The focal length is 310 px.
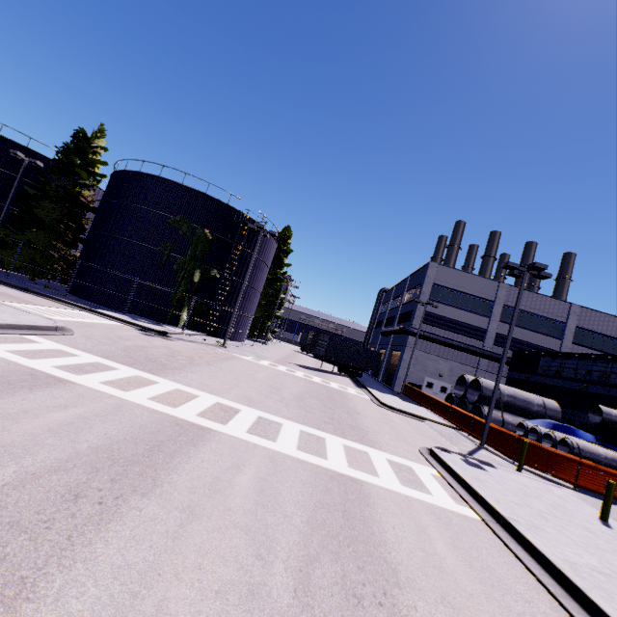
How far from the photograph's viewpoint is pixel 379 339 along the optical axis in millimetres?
49938

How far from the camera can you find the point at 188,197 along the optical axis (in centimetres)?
2731

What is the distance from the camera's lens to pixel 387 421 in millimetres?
15664

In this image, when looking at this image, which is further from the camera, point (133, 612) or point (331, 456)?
point (331, 456)

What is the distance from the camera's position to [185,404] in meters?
8.75

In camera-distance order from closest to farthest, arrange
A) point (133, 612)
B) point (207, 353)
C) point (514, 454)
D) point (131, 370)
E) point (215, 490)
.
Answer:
point (133, 612) < point (215, 490) < point (131, 370) < point (514, 454) < point (207, 353)

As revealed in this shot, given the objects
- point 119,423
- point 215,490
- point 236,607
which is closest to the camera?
point 236,607

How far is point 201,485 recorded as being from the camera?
509 cm

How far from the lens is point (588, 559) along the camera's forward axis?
6.30m

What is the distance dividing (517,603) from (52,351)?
1270 cm

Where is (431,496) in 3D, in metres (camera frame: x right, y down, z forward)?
(3.07, 4.70, 7.70)

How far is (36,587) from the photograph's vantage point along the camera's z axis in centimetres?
275

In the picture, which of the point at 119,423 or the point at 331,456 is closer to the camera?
the point at 119,423

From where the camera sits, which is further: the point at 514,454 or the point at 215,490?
the point at 514,454

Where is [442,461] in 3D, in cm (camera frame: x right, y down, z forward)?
(459, 525, 1061)

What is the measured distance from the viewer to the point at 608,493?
9438mm

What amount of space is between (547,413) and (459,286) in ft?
54.4

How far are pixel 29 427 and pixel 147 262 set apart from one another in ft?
78.6

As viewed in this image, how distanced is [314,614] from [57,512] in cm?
318

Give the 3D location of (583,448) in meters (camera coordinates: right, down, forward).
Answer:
(13.50, 6.88, 15.13)

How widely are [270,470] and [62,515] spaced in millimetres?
3581

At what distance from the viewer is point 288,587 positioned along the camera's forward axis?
3.61 meters

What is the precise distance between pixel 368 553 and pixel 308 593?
4.79 ft
